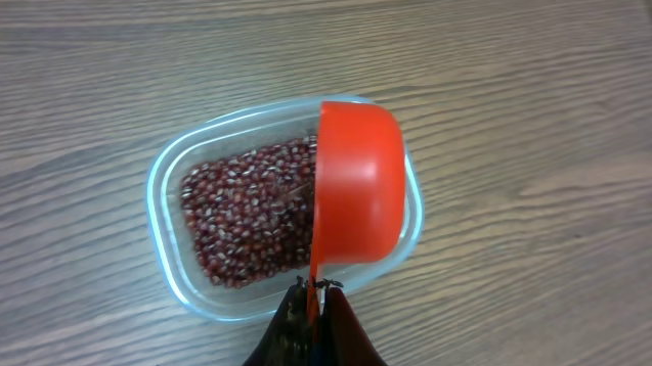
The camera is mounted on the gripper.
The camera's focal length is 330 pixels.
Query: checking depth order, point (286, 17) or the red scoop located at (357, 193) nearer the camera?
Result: red scoop located at (357, 193)
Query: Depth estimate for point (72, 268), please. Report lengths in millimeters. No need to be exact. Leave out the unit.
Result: 228
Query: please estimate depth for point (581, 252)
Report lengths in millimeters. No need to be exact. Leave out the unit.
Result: 323
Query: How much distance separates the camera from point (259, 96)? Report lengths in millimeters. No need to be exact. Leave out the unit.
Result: 273
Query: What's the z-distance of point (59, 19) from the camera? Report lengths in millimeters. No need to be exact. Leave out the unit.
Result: 247
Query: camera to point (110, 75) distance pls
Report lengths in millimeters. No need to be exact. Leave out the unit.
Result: 249
